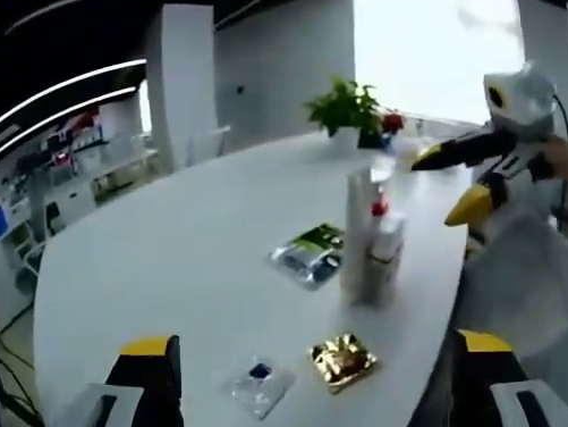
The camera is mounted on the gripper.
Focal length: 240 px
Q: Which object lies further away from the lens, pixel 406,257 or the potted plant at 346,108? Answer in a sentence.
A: Given pixel 406,257 and the potted plant at 346,108, the farther one from the lens is the potted plant at 346,108.
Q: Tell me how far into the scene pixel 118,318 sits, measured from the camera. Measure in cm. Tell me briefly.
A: The estimated depth of pixel 118,318 from the camera is 30.1cm.
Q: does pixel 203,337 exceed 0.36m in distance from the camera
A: no
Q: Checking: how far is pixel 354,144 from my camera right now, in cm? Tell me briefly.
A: From the viewpoint of this photo, pixel 354,144 is 106.8cm away.
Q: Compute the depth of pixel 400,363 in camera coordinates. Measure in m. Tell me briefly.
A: Along the camera's viewing axis, pixel 400,363 is 0.207m out.
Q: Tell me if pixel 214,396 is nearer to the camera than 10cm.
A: no
